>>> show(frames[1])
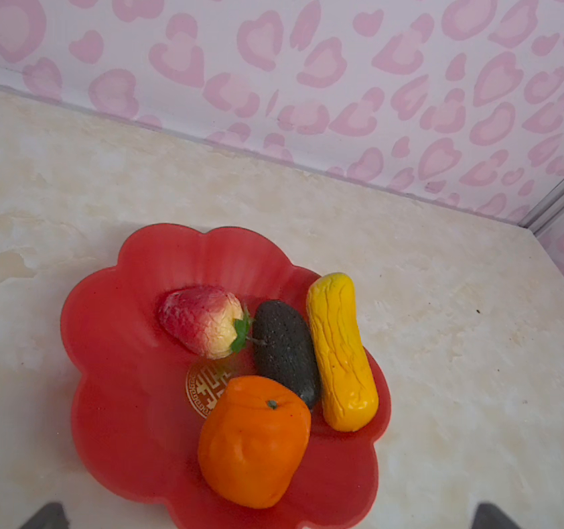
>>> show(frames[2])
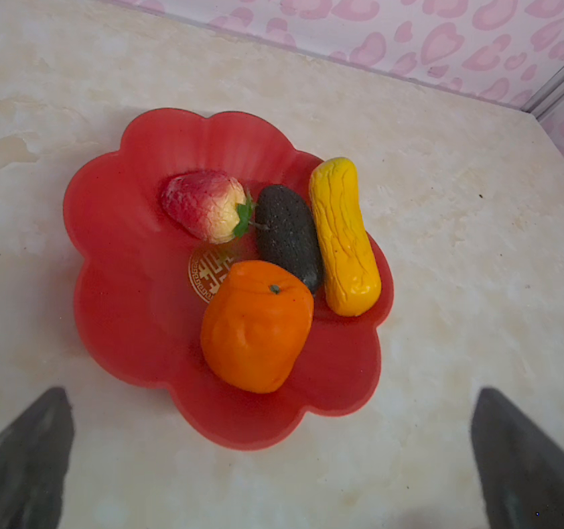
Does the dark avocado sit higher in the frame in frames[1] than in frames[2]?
no
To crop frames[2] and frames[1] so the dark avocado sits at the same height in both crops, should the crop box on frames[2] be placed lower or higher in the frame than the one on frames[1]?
higher
